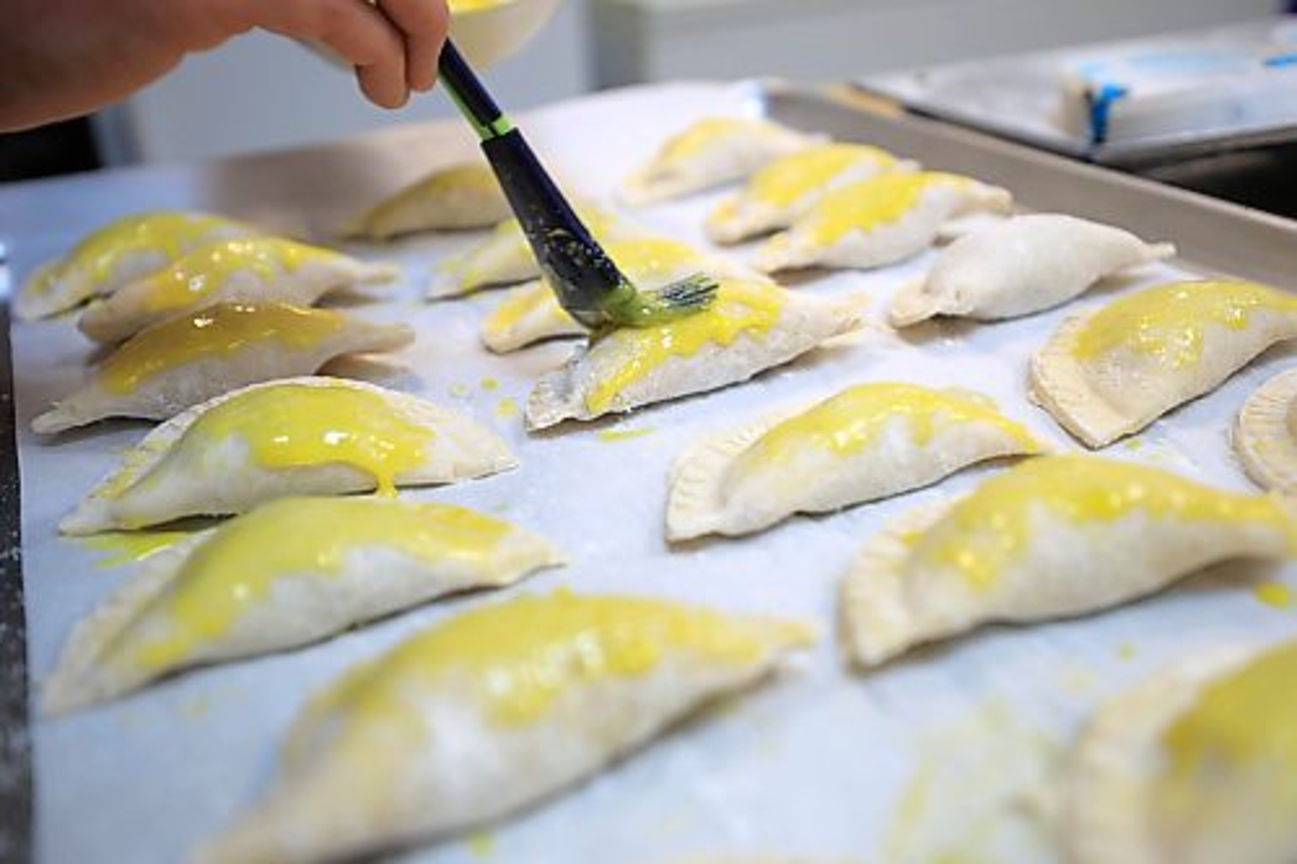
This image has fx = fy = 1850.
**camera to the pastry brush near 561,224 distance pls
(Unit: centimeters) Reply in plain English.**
The pastry brush near 561,224 lies at roughly 60.2 cm from the camera.

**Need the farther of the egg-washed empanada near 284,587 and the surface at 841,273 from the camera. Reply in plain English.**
Of the pair the egg-washed empanada near 284,587 and the surface at 841,273, the one farther out is the surface at 841,273.

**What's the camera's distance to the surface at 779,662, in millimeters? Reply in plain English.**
Relative to the camera, the surface at 779,662 sits at a depth of 451 mm.

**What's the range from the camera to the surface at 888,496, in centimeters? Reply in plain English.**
The estimated depth of the surface at 888,496 from the camera is 52.6 cm.

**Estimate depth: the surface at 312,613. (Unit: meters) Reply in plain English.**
The surface at 312,613 lies at roughly 0.470 m from the camera.

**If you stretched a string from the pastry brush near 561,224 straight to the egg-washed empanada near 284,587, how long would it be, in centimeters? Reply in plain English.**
The pastry brush near 561,224 and the egg-washed empanada near 284,587 sit about 18.4 cm from each other.

